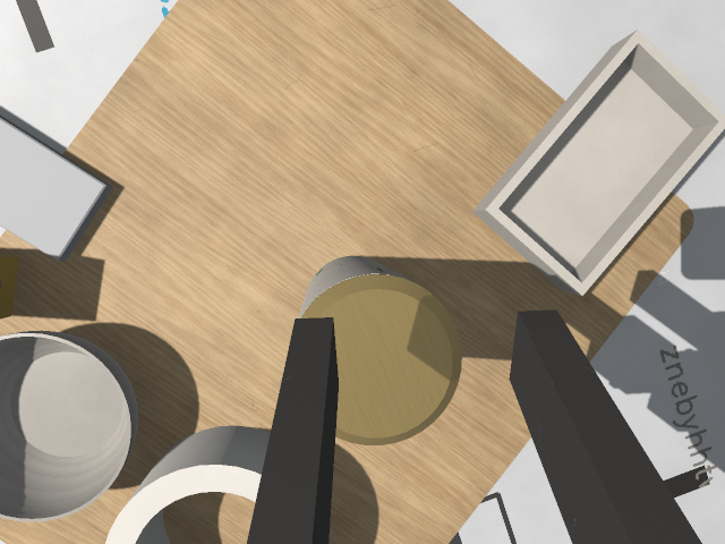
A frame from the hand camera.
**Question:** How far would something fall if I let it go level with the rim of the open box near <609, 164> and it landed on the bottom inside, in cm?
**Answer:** 2

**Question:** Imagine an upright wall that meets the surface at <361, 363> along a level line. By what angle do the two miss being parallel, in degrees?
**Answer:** 90

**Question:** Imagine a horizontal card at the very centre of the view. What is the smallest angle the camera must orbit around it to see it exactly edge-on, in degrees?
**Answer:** 84

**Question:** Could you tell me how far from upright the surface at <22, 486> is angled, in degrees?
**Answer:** 25

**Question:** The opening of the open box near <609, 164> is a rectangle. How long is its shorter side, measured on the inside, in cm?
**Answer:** 6

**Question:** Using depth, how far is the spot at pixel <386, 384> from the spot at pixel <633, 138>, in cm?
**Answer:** 22

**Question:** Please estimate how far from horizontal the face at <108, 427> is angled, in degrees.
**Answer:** 1

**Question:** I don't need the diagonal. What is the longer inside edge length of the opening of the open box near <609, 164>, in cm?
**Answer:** 11

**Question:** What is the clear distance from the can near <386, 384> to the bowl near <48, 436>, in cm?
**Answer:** 9

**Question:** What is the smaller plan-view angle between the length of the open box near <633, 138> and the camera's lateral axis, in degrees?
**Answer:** 50

